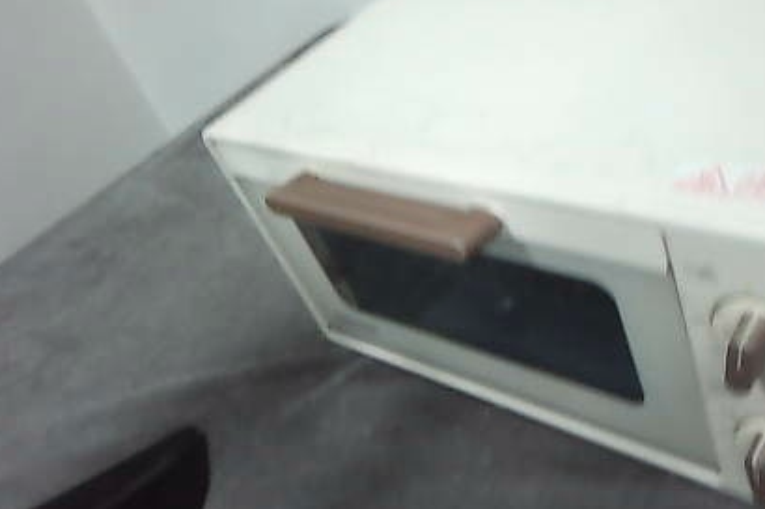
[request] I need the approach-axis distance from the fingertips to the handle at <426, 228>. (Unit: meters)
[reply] 0.246 m.
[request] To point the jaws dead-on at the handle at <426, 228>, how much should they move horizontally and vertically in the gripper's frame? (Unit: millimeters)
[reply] 37 mm to the left / 54 mm down.
